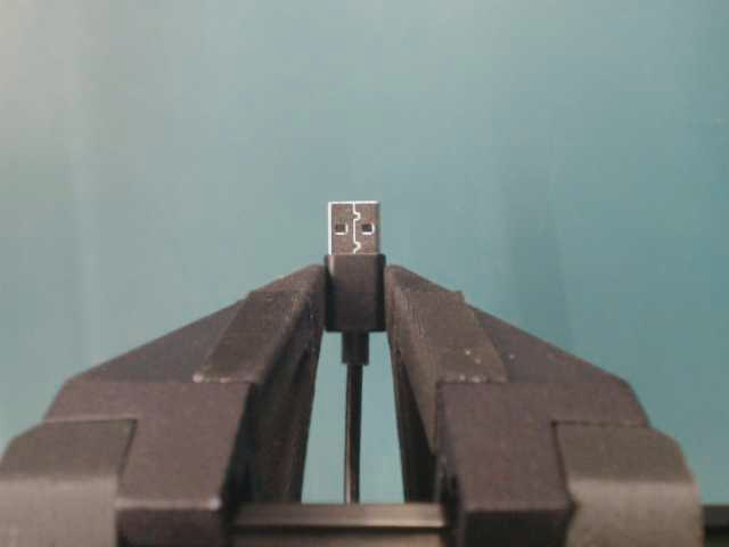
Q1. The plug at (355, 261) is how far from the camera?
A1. approx. 6.2 in

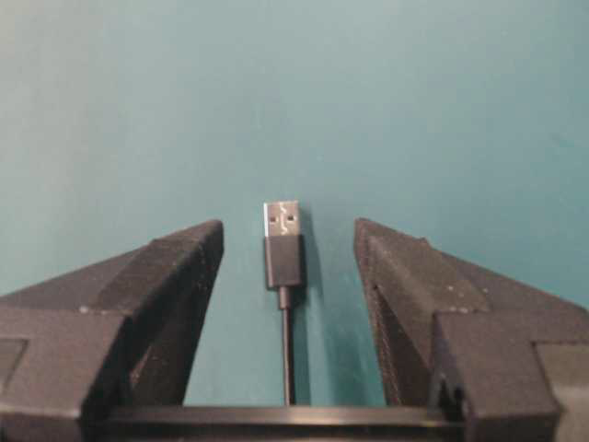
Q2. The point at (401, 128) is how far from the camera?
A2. approx. 8.0 in

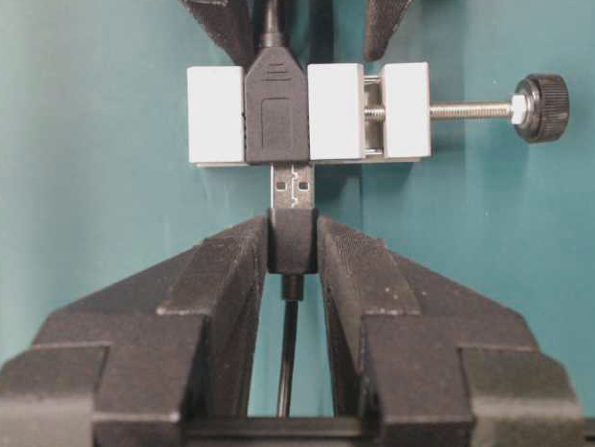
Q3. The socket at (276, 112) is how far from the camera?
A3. approx. 5.5 in

